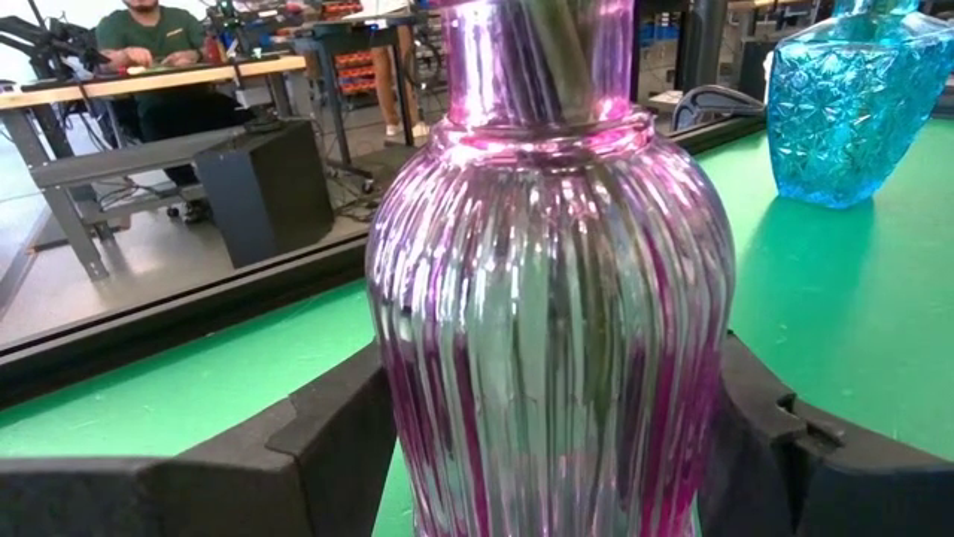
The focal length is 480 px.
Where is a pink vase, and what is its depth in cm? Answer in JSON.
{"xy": [552, 300], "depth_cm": 6.6}
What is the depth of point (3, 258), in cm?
261.4
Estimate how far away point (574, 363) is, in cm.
6.8
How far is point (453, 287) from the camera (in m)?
0.07
